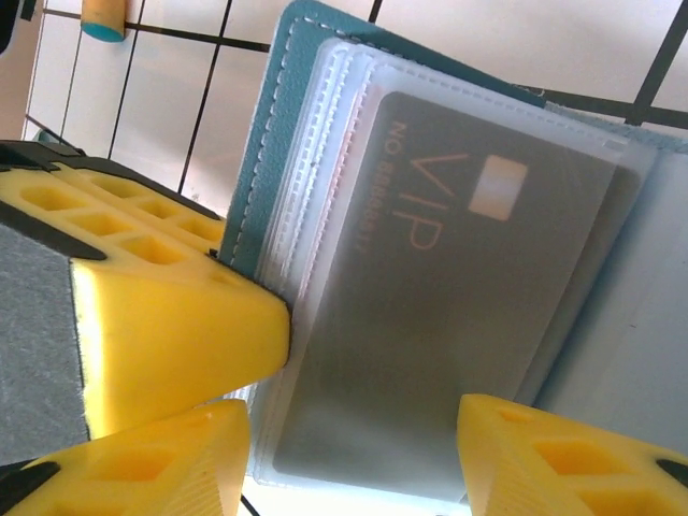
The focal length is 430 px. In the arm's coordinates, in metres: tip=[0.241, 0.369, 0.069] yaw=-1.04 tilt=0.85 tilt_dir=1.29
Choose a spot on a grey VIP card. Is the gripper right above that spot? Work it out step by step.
Grey VIP card: at (452, 312)
Where the gripper would land: (354, 418)
Offset right in the image ≈ 0.021 m
Offset up in the image ≈ 0.022 m
Image right, in the arm's axes = (cos(yaw), sin(yaw)) = (cos(-1.04), sin(-1.04)) = (0.506, -0.862)
Image up, in the arm's axes = (-sin(yaw), cos(yaw)) = (0.862, 0.506)
Move = offset right × image right + offset up × image up = 0.021 × (0.506, -0.862) + 0.022 × (0.862, 0.506) = (0.030, -0.007) m
Target = tip + move = (0.241, 0.369) + (0.030, -0.007) = (0.271, 0.362) m
Length of the move = √(0.030² + (-0.007)²) = 0.031 m
Lined up (within 0.02 m)? 0.031 ≥ 0.02, so no
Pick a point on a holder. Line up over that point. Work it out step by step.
Holder: at (270, 129)
Where the gripper would land: (354, 418)
Offset right in the image ≈ 0.000 m
Offset up in the image ≈ 0.058 m
Image right, in the arm's axes = (cos(yaw), sin(yaw)) = (cos(-1.04), sin(-1.04)) = (0.506, -0.862)
Image up, in the arm's axes = (-sin(yaw), cos(yaw)) = (0.862, 0.506)
Move = offset right × image right + offset up × image up = 0.000 × (0.506, -0.862) + 0.058 × (0.862, 0.506) = (0.050, 0.029) m
Target = tip + move = (0.241, 0.369) + (0.050, 0.029) = (0.291, 0.398) m
Length of the move = √(0.050² + 0.029²) = 0.058 m
Lined up to begin with (within 0.02 m)? 0.058 ≥ 0.02, so no
